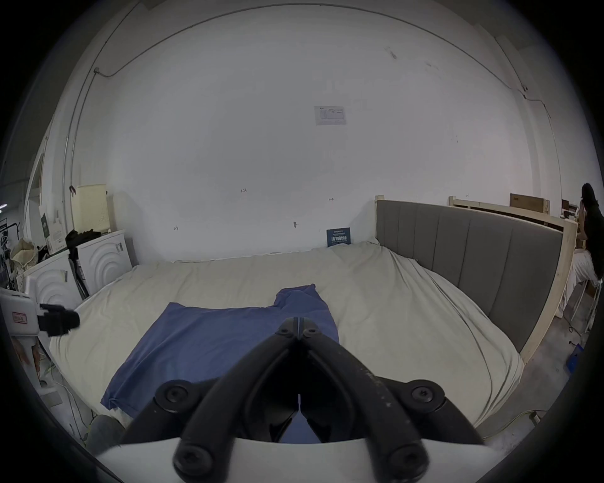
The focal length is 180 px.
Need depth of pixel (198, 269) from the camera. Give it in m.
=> 1.008 m
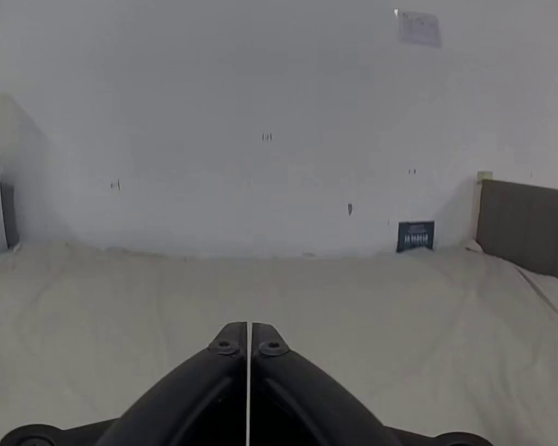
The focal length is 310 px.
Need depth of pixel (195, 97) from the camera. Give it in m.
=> 1.125 m
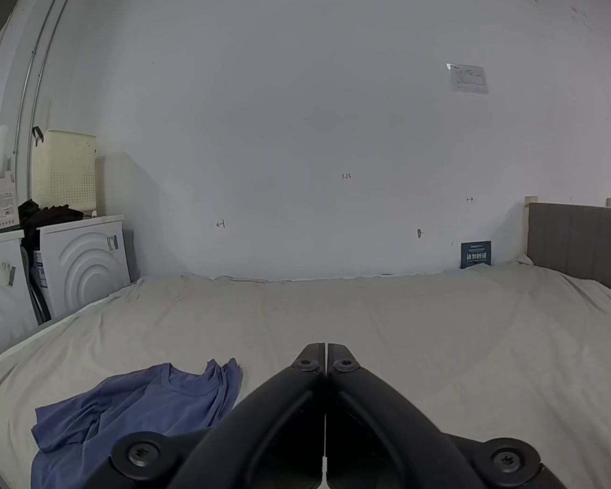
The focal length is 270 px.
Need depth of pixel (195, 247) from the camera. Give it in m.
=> 1.372 m
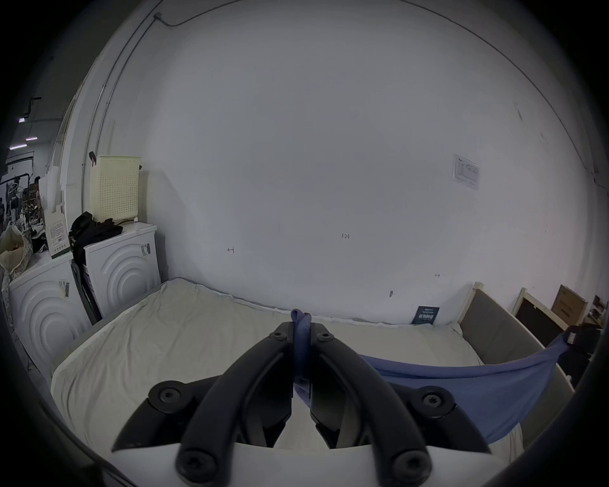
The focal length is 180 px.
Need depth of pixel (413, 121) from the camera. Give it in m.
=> 0.702 m
